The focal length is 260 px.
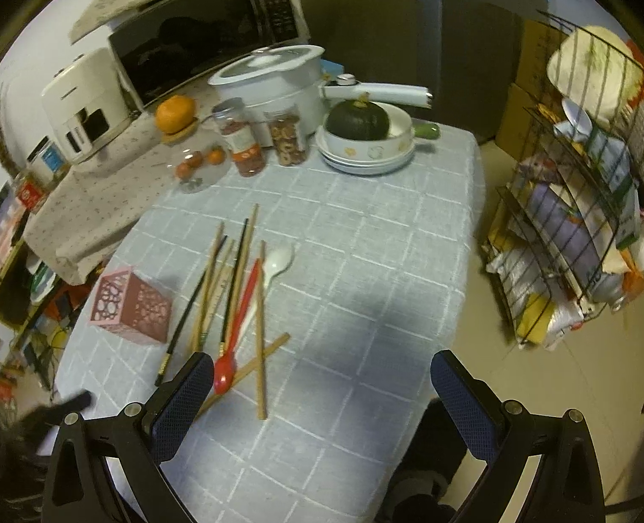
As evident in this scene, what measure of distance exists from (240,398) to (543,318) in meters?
0.503

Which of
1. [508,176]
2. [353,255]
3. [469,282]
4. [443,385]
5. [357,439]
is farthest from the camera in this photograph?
[508,176]

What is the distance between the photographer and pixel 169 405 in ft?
0.212

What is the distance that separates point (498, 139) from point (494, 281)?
26.31 inches

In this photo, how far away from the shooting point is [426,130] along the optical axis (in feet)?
1.209

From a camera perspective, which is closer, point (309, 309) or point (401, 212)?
point (309, 309)

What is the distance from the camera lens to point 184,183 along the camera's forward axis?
46.4 cm

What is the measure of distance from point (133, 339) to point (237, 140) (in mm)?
352

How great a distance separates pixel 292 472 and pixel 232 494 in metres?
0.084

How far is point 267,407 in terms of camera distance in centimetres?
24.9

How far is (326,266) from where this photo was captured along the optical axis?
0.333 meters

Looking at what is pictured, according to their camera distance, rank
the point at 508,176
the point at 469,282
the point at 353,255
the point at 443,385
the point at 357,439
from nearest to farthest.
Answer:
the point at 443,385 → the point at 357,439 → the point at 353,255 → the point at 469,282 → the point at 508,176

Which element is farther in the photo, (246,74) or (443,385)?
(246,74)

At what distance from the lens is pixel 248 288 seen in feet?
1.084

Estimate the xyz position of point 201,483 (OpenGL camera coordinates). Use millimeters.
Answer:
(-146, -261, -200)

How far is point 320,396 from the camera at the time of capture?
250 mm

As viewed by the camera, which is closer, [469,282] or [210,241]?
[210,241]

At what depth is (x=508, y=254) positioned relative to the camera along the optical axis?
1.420 feet

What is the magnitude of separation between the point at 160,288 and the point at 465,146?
61.1cm

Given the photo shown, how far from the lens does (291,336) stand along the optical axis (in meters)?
0.291

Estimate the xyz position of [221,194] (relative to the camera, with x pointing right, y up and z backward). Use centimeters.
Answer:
(-18.5, 12.6, -44.7)

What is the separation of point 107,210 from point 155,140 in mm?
249

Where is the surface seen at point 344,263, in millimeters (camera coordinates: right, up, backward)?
(29, -3, -332)
